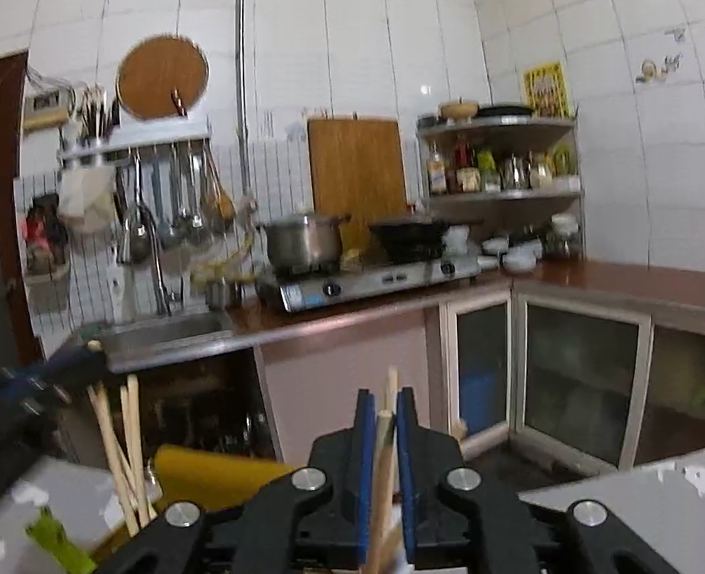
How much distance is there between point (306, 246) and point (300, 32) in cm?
101.5

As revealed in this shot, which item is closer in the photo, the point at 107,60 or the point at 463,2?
the point at 107,60

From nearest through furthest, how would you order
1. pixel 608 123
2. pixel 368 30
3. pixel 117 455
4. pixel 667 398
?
pixel 117 455 → pixel 667 398 → pixel 608 123 → pixel 368 30

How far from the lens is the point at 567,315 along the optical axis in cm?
119.0

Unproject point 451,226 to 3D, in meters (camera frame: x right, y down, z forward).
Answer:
(0.358, -0.223, 1.454)

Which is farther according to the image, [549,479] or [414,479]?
[549,479]

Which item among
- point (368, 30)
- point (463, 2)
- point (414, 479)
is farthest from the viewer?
point (463, 2)

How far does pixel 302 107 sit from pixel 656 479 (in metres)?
1.67

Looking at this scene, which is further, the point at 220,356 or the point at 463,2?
the point at 463,2

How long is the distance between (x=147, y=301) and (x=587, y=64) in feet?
6.82

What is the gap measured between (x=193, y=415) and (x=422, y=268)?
892 mm

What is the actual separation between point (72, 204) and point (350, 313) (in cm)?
97.9

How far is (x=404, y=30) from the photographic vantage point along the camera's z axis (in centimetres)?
173.5

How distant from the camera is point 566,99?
1568 mm

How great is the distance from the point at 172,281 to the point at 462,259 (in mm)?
1034

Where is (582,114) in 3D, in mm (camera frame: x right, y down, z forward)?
(1019, -785, 1512)

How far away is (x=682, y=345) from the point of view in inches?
32.66

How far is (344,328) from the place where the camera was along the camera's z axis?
1.17 metres

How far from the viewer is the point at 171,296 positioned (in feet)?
4.47

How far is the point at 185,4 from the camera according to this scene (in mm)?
1295

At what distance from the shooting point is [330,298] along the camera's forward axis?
1.15m

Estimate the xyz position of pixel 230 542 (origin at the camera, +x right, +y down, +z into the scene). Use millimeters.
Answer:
(-25, 49, 66)

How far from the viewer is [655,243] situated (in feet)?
4.32
